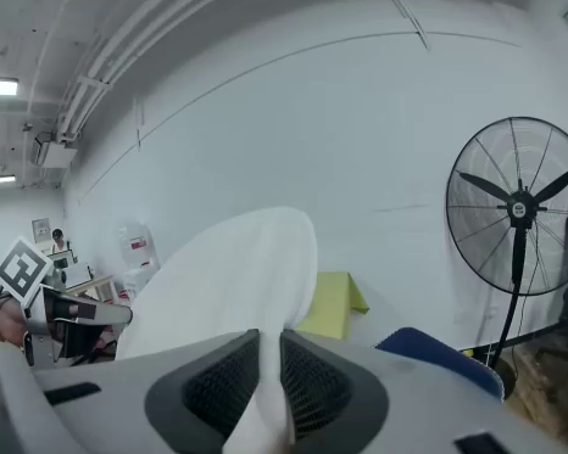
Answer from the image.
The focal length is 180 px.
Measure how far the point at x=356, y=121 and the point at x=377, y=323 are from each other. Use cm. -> 130.0 centimeters
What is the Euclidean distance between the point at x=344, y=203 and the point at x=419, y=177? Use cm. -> 47.3 centimeters
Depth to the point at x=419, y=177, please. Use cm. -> 93.1 centimeters
